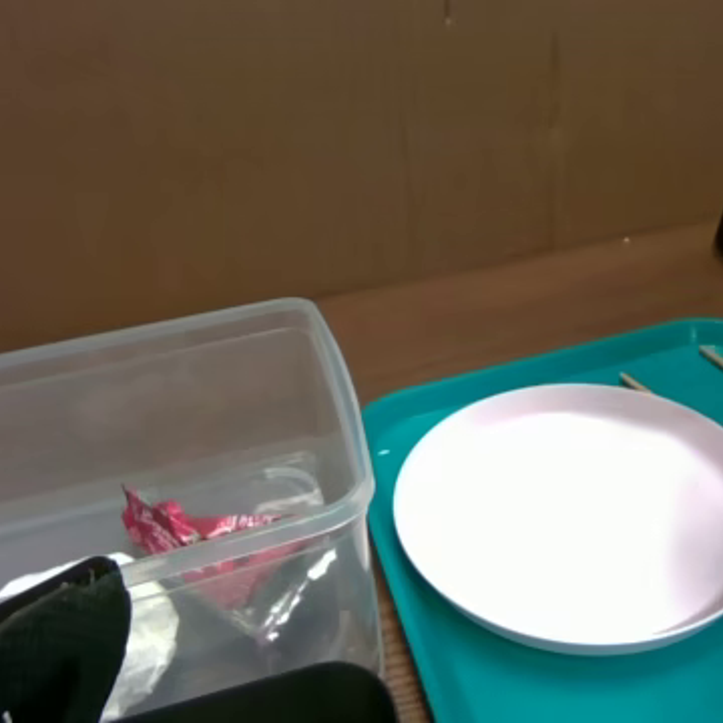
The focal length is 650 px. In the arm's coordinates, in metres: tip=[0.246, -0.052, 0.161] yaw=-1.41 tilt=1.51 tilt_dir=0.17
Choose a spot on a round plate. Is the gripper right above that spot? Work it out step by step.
Round plate: at (587, 511)
Going straight down, the gripper lands: below the image
Gap right in the image: about 0.062 m
Gap up in the image: about 0.191 m
Image right, in the arm's axes = (cos(yaw), sin(yaw)) = (cos(-1.41), sin(-1.41)) = (0.160, -0.987)
Image up, in the arm's axes = (-sin(yaw), cos(yaw)) = (0.987, 0.160)
Move = gap right * image right + gap up * image up = 0.062 * (0.160, -0.987) + 0.191 * (0.987, 0.160) = (0.198, -0.031) m
New position = tip + move = (0.246, -0.052) + (0.198, -0.031) = (0.444, -0.083) m
Length of the move = sqrt(0.198^2 + (-0.031)^2) = 0.200 m
Lined up (within 0.02 m)? 0.200 >= 0.02, so no
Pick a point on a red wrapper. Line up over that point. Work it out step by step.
Red wrapper: at (163, 529)
Going straight down, the gripper lands: below the image
Gap right in the image: about -0.160 m
Gap up in the image: about 0.188 m
Image right, in the arm's axes = (cos(yaw), sin(yaw)) = (cos(-1.41), sin(-1.41)) = (0.160, -0.987)
Image up, in the arm's axes = (-sin(yaw), cos(yaw)) = (0.987, 0.160)
Move = gap right * image right + gap up * image up = -0.160 * (0.160, -0.987) + 0.188 * (0.987, 0.160) = (0.160, 0.188) m
New position = tip + move = (0.246, -0.052) + (0.160, 0.188) = (0.406, 0.136) m
Length of the move = sqrt(0.160^2 + 0.188^2) = 0.247 m
Lined up before the move (within 0.02 m)? 0.247 >= 0.02, so no
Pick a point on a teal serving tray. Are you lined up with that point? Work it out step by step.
Teal serving tray: at (503, 681)
Going straight down, the gripper lands: below the image
Gap right in the image: about 0.012 m
Gap up in the image: about 0.101 m
Image right, in the arm's axes = (cos(yaw), sin(yaw)) = (cos(-1.41), sin(-1.41)) = (0.160, -0.987)
Image up, in the arm's axes = (-sin(yaw), cos(yaw)) = (0.987, 0.160)
Move = gap right * image right + gap up * image up = 0.012 * (0.160, -0.987) + 0.101 * (0.987, 0.160) = (0.102, 0.004) m
New position = tip + move = (0.246, -0.052) + (0.102, 0.004) = (0.348, -0.048) m
Length of the move = sqrt(0.102^2 + 0.004^2) = 0.102 m
Lined up (within 0.02 m)? 0.102 >= 0.02, so no
